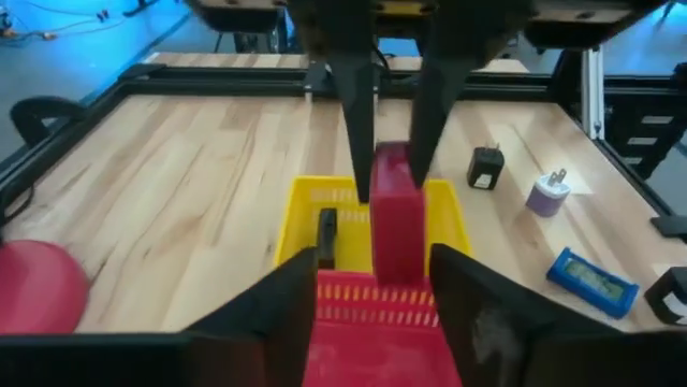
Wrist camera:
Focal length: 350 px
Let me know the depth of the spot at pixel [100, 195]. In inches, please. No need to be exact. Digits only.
16
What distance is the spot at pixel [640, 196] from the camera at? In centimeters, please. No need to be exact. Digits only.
41
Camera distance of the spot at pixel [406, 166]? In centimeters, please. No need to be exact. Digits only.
12
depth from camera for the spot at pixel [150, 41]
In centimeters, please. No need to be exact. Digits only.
311
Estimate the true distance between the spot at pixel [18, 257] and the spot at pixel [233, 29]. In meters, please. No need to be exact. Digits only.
0.30
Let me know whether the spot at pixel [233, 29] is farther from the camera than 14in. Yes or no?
No
